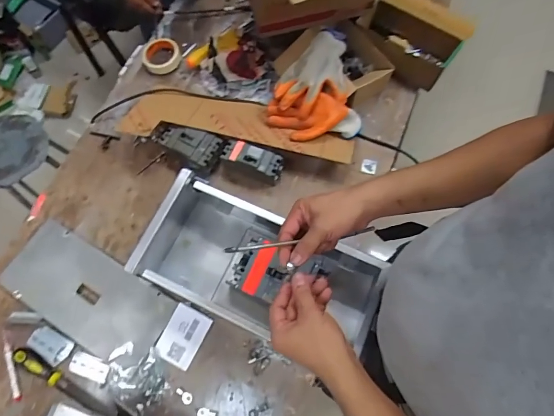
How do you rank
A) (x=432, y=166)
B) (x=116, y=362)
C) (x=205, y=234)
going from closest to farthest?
(x=432, y=166)
(x=116, y=362)
(x=205, y=234)

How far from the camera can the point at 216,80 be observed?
0.895 metres

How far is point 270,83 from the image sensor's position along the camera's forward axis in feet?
2.943

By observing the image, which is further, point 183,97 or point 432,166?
point 183,97

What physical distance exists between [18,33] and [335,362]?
200.4 cm

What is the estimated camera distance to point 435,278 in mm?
353

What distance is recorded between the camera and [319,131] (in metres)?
0.800

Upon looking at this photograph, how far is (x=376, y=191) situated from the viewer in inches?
17.92

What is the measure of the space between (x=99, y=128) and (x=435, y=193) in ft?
2.545

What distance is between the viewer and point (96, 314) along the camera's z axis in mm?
701

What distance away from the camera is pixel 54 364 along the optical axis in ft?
2.199

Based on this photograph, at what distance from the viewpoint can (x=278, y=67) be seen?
35.77 inches

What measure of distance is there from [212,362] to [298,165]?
1.483ft

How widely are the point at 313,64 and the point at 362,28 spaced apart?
16.3 centimetres

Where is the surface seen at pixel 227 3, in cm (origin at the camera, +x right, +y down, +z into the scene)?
(-14.0, -57.0, 100.2)

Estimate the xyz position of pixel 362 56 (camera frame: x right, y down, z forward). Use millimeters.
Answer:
(206, -369, 904)

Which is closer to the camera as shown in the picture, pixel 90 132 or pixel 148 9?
pixel 90 132

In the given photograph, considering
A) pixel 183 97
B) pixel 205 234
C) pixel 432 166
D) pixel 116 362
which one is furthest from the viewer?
pixel 183 97

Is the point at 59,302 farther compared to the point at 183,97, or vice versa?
the point at 183,97

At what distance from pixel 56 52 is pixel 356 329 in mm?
1881

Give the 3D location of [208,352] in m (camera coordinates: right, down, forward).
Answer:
(-0.133, 0.279, 0.689)

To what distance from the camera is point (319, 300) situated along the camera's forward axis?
0.470 meters

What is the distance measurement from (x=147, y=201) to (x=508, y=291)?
721 millimetres
